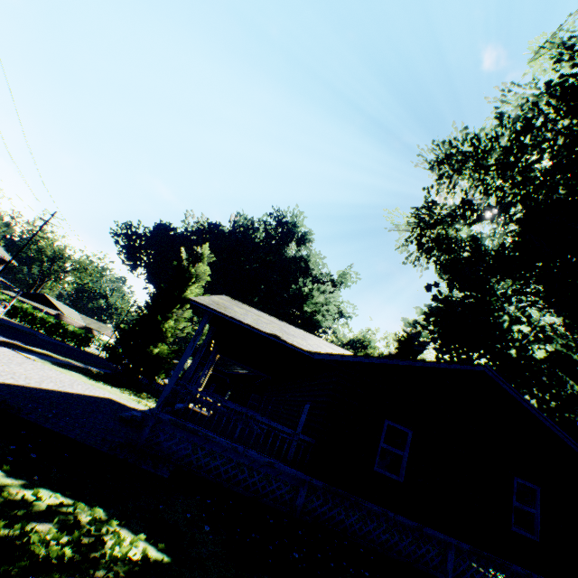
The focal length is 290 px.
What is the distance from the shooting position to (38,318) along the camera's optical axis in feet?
165

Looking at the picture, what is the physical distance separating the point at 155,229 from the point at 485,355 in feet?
157

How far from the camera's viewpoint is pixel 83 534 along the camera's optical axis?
3785mm

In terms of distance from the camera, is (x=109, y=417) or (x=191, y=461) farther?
(x=109, y=417)

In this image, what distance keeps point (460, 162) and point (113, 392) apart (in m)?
26.8

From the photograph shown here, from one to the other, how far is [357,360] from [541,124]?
19.4 metres

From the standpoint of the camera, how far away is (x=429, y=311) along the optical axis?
19.0 m

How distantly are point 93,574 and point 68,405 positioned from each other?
27.4ft

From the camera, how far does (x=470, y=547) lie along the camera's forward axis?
8.92 metres

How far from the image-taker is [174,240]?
160 ft

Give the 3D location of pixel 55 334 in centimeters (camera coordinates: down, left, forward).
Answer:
(803, 4110, 5088)

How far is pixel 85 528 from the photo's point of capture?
3906 mm

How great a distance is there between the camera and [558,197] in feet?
52.6

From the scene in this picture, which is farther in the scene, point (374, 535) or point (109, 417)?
point (109, 417)

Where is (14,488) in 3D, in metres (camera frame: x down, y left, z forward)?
(2.84, 3.90, 4.12)

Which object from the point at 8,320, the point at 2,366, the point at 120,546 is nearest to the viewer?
the point at 120,546

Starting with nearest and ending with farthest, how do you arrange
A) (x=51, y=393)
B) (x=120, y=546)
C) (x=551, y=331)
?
1. (x=120, y=546)
2. (x=51, y=393)
3. (x=551, y=331)

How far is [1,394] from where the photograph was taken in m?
7.88

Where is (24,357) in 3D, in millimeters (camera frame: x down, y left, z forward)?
(3672, 14225, 15562)

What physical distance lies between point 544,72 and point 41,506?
29565 mm

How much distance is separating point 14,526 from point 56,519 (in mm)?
439

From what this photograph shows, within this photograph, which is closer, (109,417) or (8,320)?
(109,417)

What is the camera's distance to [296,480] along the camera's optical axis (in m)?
8.81
